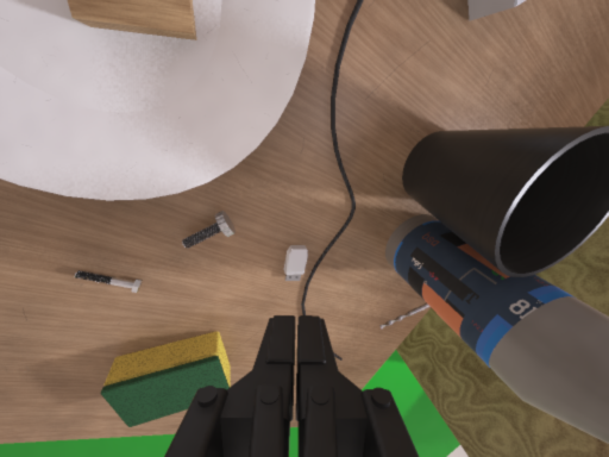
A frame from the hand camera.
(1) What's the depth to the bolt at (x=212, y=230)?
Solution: 176 mm
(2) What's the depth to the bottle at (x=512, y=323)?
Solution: 143 mm
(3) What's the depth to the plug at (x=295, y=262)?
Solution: 214 mm
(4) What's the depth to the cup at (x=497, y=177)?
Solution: 129 mm
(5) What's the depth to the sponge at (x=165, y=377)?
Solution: 202 mm
